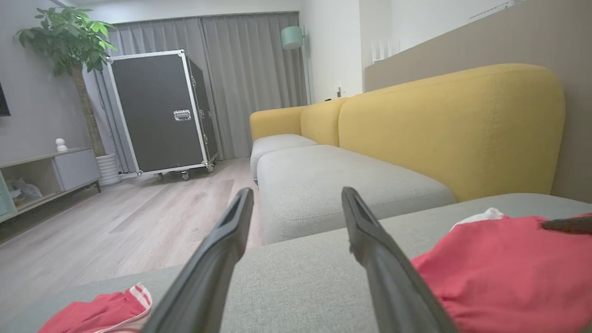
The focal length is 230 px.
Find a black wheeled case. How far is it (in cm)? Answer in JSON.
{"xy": [159, 111], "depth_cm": 222.1}
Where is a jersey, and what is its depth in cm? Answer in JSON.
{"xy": [106, 310], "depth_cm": 23.2}
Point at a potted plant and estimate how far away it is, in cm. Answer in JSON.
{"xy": [69, 42], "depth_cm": 209.9}
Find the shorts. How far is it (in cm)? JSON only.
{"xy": [499, 268], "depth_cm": 21.1}
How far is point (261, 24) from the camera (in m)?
3.24
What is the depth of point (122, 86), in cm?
209.7
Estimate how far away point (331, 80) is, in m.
2.43
